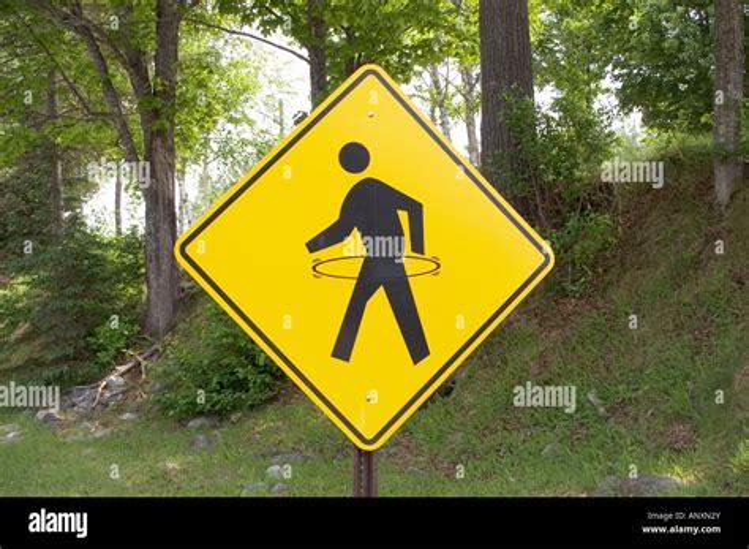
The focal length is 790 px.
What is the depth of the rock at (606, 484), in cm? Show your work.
Opposite edges: (588, 494), (624, 494)
Real size: about 30.6 cm
Size in the image = 624 - 588 = 36 px
Depth = focal length * real size / size in the image = 790 * 30.6 / 36 = 671.5 cm
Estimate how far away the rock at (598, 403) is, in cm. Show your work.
Opposite edges: (588, 391), (606, 416)
Real size: about 33.6 cm
Size in the image = sqrt((606 - 588)^2 + (416 - 391)^2) = 31 px
Depth = focal length * real size / size in the image = 790 * 33.6 / 31 = 856.3 cm
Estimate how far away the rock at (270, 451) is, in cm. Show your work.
Opposite edges: (259, 454), (280, 449)
Real size: about 27.1 cm
Size in the image = sqrt((280 - 259)^2 + (454 - 449)^2) = 22 px
Depth = focal length * real size / size in the image = 790 * 27.1 / 22 = 973.1 cm
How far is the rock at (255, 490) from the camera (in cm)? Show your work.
Opposite edges: (241, 490), (268, 489)
Real size: about 28.6 cm
Size in the image = sqrt((268 - 241)^2 + (490 - 489)^2) = 27 px
Depth = focal length * real size / size in the image = 790 * 28.6 / 27 = 836.8 cm
